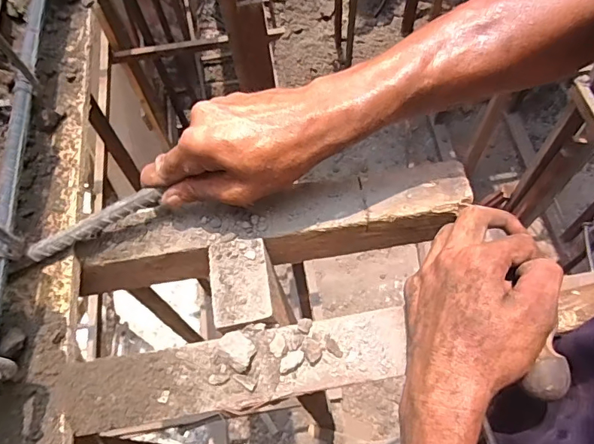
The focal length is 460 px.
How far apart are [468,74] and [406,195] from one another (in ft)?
0.364

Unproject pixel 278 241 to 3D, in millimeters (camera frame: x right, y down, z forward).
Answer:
(-16, 17, 397)

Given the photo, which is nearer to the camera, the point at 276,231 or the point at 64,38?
the point at 276,231

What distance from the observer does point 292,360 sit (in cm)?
33.7

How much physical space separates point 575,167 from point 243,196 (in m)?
2.427

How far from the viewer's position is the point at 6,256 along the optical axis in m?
0.333

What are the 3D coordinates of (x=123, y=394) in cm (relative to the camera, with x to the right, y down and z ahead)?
(-12.2, 12.2, 33.3)

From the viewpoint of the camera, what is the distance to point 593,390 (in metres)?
0.283

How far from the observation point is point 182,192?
360 mm

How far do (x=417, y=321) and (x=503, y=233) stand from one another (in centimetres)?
9.5

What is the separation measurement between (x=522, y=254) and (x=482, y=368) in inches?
3.20

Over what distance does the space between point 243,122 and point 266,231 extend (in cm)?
9.9

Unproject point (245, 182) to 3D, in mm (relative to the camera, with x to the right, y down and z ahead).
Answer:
(-37, -29, 337)

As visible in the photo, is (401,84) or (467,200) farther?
(467,200)

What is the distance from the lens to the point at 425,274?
0.325 meters

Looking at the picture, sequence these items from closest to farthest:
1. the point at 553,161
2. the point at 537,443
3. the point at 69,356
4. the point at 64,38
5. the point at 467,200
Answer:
the point at 537,443, the point at 69,356, the point at 467,200, the point at 64,38, the point at 553,161

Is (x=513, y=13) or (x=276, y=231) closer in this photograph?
(x=513, y=13)

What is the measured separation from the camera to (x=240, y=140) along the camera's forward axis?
1.056 feet

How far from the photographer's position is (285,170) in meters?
0.333

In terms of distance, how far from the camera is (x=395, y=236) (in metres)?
0.416

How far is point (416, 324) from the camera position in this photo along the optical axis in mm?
322

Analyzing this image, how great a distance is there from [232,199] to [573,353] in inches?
10.05

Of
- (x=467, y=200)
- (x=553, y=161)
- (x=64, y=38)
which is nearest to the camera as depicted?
(x=467, y=200)
